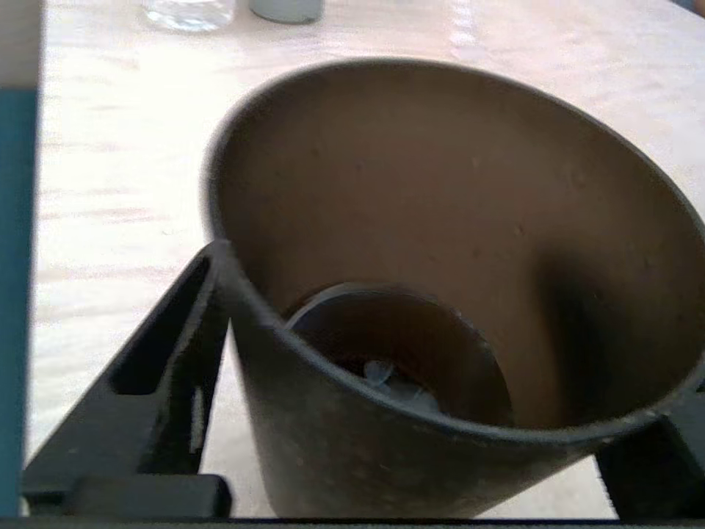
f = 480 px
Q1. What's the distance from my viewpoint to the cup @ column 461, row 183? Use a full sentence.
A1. The estimated depth of the cup @ column 461, row 183 from the camera is 9.5cm.

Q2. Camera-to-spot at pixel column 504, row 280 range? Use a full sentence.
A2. The camera is separated from the spot at pixel column 504, row 280 by 9.9cm.

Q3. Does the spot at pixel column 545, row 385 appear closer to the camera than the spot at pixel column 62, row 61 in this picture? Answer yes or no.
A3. yes

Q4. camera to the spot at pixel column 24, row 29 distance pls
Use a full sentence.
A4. Measured from the camera, the spot at pixel column 24, row 29 is 74.4cm away.

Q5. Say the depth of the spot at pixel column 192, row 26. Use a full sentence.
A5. The range from the camera to the spot at pixel column 192, row 26 is 33.4cm.

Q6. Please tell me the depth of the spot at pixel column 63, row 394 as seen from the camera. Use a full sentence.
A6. By my estimate, the spot at pixel column 63, row 394 is 14.7cm from the camera.

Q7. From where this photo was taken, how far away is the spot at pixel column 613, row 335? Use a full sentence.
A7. The estimated depth of the spot at pixel column 613, row 335 from the camera is 7.5cm.

